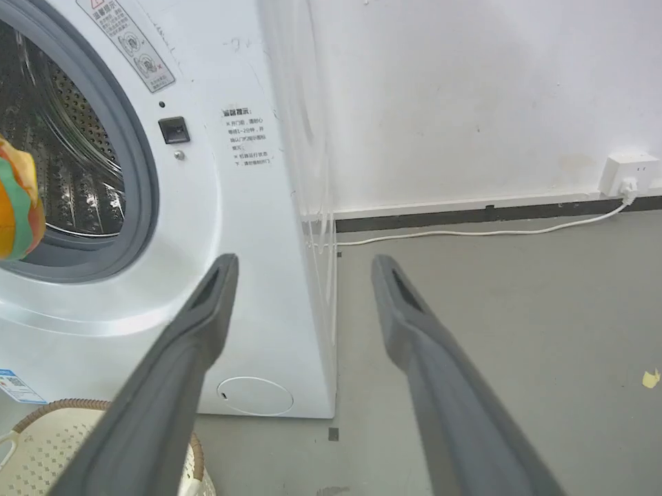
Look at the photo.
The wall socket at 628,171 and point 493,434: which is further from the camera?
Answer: I think the wall socket at 628,171.
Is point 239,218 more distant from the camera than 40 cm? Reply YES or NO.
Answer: NO
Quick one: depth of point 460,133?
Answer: Approximately 78.8 cm.
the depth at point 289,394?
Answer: Looks like 48.7 cm.
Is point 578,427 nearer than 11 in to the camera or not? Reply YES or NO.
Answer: NO
